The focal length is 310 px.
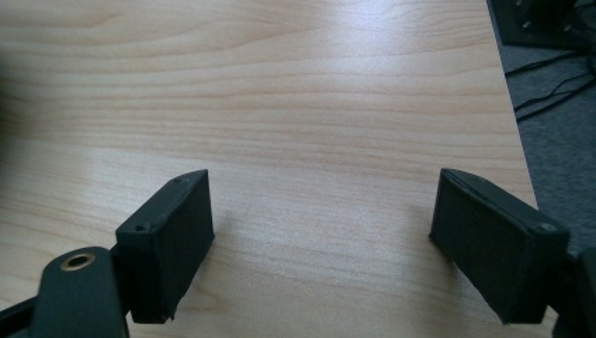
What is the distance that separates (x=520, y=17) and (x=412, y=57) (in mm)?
1538

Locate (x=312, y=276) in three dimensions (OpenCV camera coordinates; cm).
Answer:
(0.5, 3.5, 9.9)

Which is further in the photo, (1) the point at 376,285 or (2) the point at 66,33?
(2) the point at 66,33

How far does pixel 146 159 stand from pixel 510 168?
141 mm

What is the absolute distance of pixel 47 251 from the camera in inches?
4.11

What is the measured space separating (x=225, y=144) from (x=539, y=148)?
3.868ft

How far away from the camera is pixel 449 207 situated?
0.081 m

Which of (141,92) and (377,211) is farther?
(141,92)

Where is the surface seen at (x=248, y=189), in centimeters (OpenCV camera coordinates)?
(-1.8, 0.8, 11.4)

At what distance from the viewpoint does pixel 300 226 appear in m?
0.107

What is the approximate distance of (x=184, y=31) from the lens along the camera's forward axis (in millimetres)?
160

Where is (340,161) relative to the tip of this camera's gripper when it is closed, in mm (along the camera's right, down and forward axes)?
(8, -9, 7)

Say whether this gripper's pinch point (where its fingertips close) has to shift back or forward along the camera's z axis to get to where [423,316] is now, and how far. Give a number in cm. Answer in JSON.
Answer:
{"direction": "back", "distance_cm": 2.0}

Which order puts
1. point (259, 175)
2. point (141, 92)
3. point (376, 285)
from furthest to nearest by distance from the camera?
point (141, 92) > point (259, 175) > point (376, 285)

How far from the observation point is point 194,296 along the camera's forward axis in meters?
0.097

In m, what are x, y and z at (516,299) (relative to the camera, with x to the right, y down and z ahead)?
(0.044, 0.026, 0.061)

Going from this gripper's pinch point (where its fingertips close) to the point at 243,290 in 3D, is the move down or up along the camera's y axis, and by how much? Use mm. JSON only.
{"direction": "down", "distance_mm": 32}

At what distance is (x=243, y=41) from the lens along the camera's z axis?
15.5cm

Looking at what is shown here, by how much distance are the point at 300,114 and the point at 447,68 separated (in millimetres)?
74

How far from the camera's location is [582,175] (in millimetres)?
926

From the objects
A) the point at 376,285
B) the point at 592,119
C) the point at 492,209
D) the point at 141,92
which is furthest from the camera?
the point at 592,119

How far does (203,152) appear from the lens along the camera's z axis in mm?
123

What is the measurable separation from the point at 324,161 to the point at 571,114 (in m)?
1.320

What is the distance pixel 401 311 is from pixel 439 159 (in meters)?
0.059

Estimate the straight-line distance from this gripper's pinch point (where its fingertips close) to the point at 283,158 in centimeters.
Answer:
2.0

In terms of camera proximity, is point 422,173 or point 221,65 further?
point 221,65

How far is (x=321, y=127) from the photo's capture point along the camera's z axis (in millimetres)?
127
